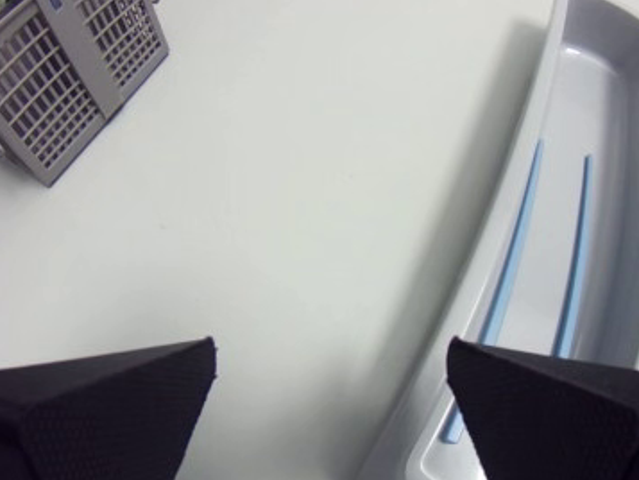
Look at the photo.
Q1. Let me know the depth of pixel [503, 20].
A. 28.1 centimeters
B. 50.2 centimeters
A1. A

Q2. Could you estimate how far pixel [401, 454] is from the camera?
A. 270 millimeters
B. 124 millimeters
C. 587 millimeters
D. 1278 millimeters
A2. B

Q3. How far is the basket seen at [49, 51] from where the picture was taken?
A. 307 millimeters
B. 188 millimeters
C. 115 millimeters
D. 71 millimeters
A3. B

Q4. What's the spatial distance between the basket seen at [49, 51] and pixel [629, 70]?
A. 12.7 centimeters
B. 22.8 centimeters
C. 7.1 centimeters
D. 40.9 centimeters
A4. D

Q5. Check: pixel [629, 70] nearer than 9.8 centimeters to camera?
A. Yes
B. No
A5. B

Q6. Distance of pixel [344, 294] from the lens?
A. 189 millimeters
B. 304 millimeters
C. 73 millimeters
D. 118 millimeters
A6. A

